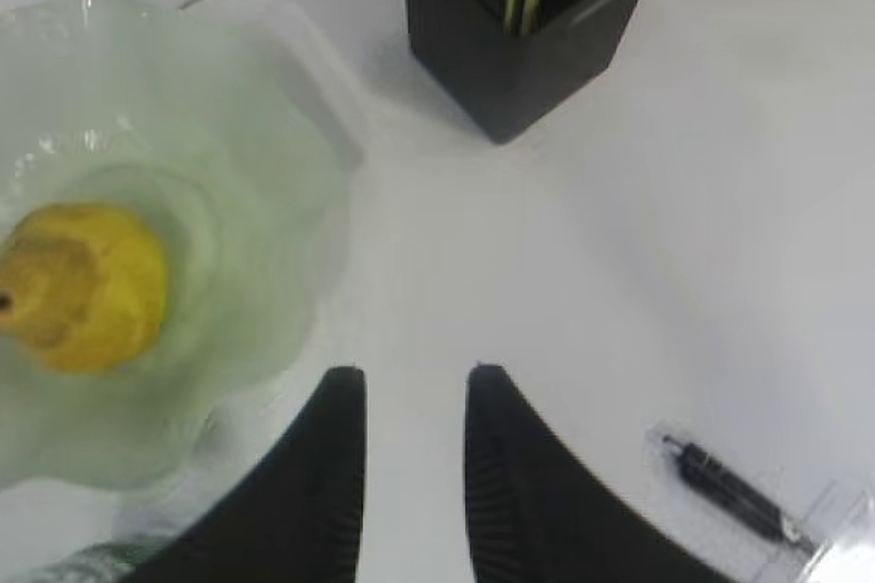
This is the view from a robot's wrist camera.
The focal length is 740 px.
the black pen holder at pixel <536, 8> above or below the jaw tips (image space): Above.
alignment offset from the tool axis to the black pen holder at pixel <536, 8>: Right by 5.6 centimetres / up by 4.5 centimetres.
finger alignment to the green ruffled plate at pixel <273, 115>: Left by 6.0 centimetres / up by 0.1 centimetres.
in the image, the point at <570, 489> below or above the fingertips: Below.
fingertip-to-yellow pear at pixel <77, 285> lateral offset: Left by 12.7 centimetres.
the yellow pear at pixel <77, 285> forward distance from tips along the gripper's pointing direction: 15.5 centimetres.
